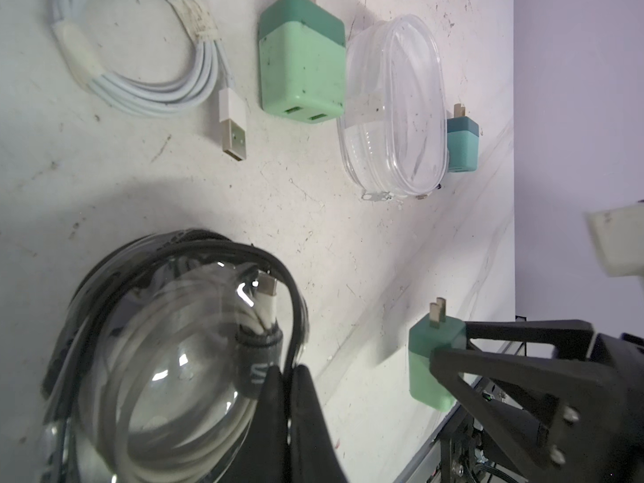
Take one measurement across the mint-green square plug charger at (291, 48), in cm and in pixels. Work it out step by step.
True size ≈ 4.4 cm
Edges: (258, 50), (345, 47)
Size in pixels = √((345 - 258)² + (50 - 47)²) = 87 px
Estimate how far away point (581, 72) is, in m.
0.514
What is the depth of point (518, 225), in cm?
57.7
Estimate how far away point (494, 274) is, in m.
0.448
